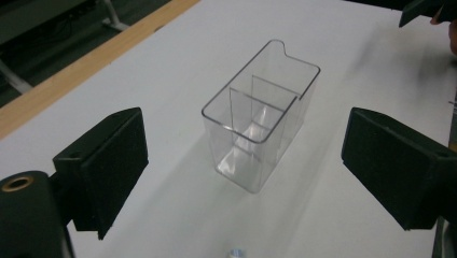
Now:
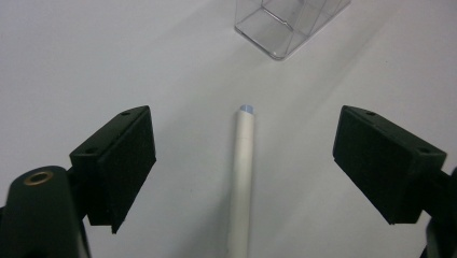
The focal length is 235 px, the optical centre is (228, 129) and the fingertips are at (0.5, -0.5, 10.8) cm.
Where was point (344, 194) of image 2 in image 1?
out of view
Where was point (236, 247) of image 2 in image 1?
out of view
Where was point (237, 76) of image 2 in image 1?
[224, 217]
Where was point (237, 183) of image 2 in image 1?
out of view
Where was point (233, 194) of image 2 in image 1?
out of view
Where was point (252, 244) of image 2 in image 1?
out of view
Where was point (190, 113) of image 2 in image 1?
out of view
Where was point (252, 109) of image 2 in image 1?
[240, 251]
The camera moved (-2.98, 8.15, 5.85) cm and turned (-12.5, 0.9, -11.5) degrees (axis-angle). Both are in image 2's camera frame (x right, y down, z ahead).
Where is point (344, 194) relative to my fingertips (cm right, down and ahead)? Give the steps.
Same point in image 1: out of view, so can't triangulate
Estimated depth: about 16.4 cm
Right of the camera = (x - centre x) * depth / focal length = (344 - 228) * 16.4 / 235 = 8.1 cm
Down from the camera = (y - centre y) * depth / focal length = (194 - 129) * 16.4 / 235 = 4.5 cm
Offset = (right, down, depth) - fingertips = (8.1, 4.5, 16.4) - (0.5, -0.5, 10.8) = (7.6, 5.0, 5.6) cm
Between the fingers? no
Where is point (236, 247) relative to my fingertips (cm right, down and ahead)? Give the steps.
Same point in image 1: out of view, so can't triangulate
Estimated depth: about 13.9 cm
Right of the camera = (x - centre x) * depth / focal length = (236 - 228) * 13.9 / 235 = 0.5 cm
Down from the camera = (y - centre y) * depth / focal length = (247 - 129) * 13.9 / 235 = 7.0 cm
Offset = (right, down, depth) - fingertips = (0.5, 7.0, 13.9) - (0.5, -0.5, 10.8) = (0.0, 7.5, 3.1) cm
Between the fingers? no
